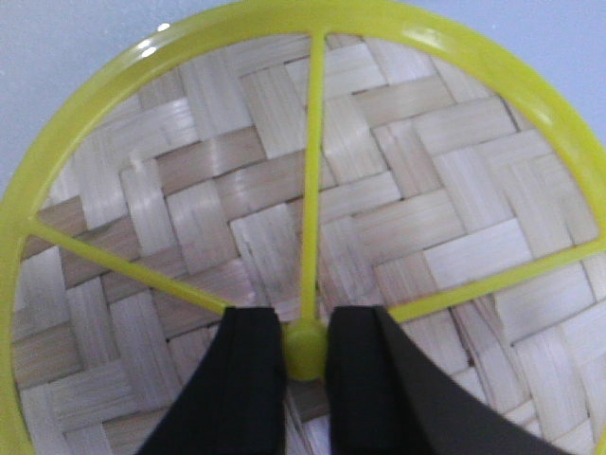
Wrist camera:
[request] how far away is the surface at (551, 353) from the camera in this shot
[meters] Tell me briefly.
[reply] The camera is separated from the surface at (551, 353) by 0.139 m.
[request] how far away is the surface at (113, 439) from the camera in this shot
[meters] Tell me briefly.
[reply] The camera is separated from the surface at (113, 439) by 0.144 m.
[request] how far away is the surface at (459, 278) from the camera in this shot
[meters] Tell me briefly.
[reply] The camera is separated from the surface at (459, 278) by 0.135 m.
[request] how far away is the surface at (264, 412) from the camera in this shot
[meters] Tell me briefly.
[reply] The camera is separated from the surface at (264, 412) by 0.078 m.
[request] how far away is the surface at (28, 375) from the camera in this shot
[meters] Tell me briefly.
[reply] The camera is separated from the surface at (28, 375) by 0.150 m.
